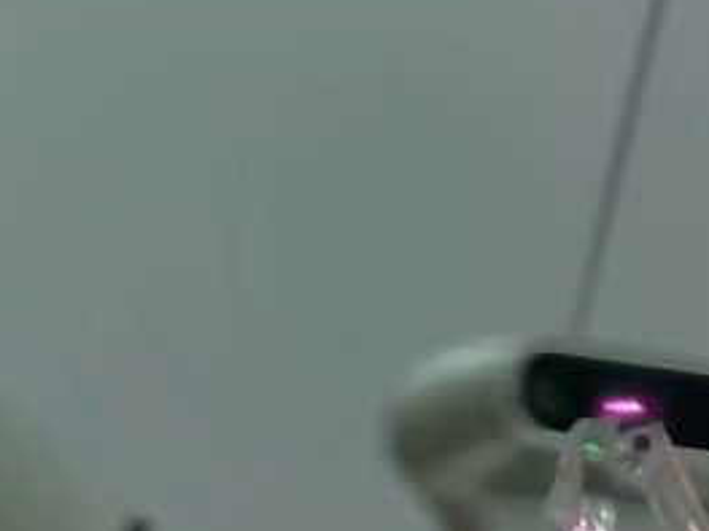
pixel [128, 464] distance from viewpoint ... 70 cm
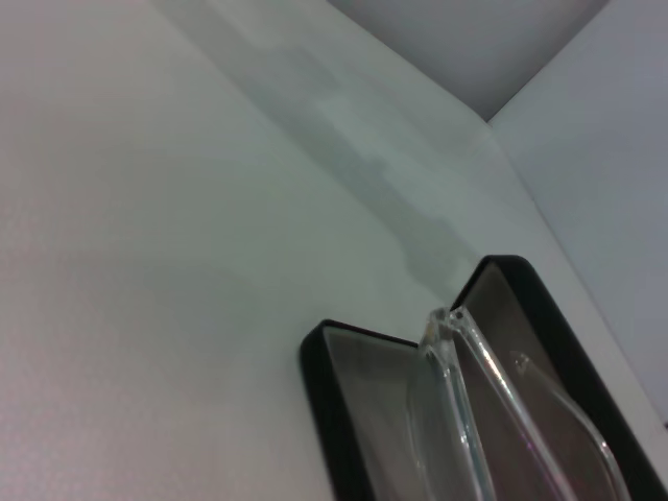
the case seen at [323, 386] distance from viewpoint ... 22 cm
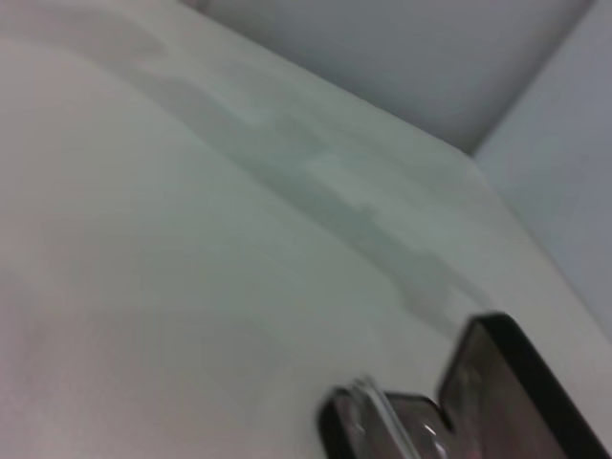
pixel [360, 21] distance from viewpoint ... 62 cm
